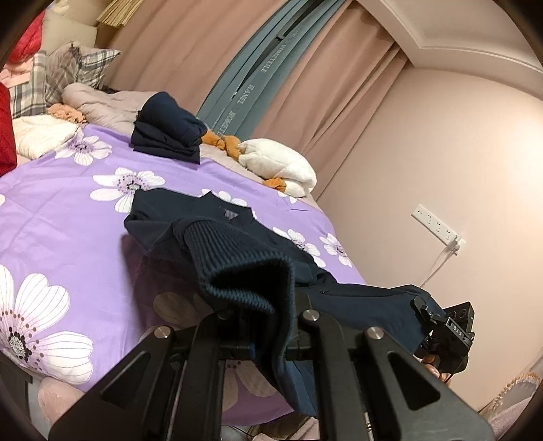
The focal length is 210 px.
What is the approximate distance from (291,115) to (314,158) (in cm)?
43.9

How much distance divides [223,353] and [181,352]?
0.016 meters

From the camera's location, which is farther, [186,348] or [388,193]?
[388,193]

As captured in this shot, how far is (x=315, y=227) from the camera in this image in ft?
3.463

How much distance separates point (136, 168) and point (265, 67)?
4.154 feet

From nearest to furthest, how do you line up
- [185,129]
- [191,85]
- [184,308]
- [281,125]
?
[184,308] < [185,129] < [191,85] < [281,125]

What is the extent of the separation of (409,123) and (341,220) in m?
1.023

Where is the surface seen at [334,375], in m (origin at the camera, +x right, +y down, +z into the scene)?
(0.018, 0.045, 0.047)

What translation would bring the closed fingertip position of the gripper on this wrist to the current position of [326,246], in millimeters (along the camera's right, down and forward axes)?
(252, 78, 816)

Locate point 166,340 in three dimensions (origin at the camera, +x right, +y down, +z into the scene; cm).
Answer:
(-3.9, 4.3, 6.0)

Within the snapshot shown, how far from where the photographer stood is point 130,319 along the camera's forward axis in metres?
0.222

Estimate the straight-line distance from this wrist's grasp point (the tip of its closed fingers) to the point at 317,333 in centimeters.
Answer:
6.3

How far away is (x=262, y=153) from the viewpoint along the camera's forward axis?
105.3 centimetres

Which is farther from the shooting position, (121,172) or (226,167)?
(226,167)

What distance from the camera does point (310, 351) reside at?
67 millimetres

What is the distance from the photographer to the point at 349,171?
1763 mm

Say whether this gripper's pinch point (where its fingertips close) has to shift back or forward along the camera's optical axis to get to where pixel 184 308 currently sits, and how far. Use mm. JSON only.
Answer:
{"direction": "forward", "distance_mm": 166}

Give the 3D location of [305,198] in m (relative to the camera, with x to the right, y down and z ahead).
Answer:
(0.196, -0.139, 1.231)

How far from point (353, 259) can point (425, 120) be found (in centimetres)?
124.2

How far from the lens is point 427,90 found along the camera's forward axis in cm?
115.2

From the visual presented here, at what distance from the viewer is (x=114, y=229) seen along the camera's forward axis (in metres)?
0.332

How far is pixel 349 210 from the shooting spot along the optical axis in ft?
5.305

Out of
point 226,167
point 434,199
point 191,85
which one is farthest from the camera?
point 191,85

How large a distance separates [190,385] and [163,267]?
342 mm

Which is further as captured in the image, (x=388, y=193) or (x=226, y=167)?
(x=388, y=193)

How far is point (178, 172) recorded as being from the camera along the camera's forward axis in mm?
706

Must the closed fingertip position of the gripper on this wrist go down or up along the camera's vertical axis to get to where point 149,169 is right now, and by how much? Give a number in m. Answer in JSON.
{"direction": "up", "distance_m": 0.212}
